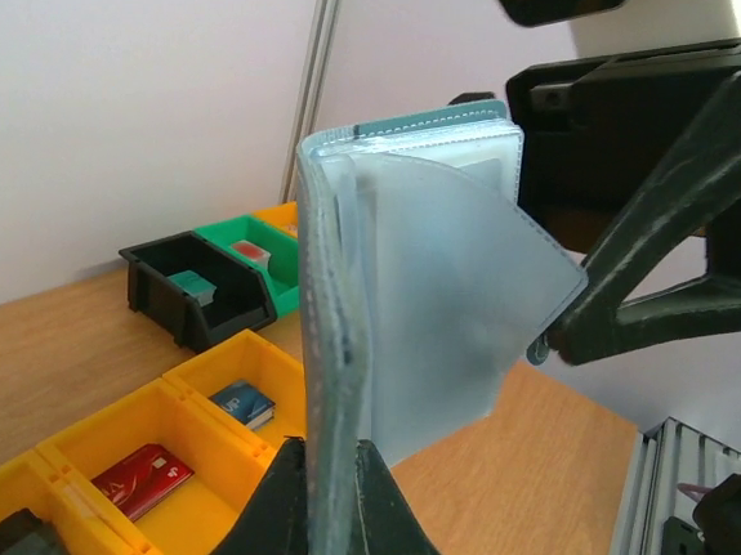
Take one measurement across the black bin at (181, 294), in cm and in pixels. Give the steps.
Actual size ≈ 15.9 cm
Opposite edges: (135, 311), (248, 266)
Apparent size = √((248 − 135)² + (311 − 266)²) = 122 px
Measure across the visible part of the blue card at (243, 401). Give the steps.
Actual size ≈ 6.0 cm
Opposite edges: (224, 388), (269, 420)
Apparent size = √((269 − 224)² + (420 − 388)²) = 55 px
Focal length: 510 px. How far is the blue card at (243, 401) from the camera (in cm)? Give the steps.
Depth = focal length × actual size ÷ apparent size = 510 × 6.0 ÷ 55 = 55.6 cm
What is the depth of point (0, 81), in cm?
51.2
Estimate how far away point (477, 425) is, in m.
0.623
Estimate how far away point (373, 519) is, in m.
0.062
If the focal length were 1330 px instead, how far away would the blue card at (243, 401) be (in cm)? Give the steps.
Depth = focal length × actual size ÷ apparent size = 1330 × 6.0 ÷ 55 = 145.1 cm
